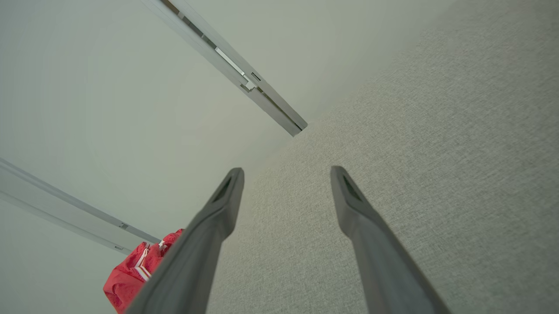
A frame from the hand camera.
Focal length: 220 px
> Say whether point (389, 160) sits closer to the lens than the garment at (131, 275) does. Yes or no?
Yes.
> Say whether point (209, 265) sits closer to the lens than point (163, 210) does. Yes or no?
Yes.
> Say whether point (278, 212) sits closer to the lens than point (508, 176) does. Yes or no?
No.
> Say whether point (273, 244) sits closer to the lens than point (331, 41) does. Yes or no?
Yes.
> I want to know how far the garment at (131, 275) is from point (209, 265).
They're about 53.0 cm apart.
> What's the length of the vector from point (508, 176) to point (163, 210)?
About 117.6 cm apart.
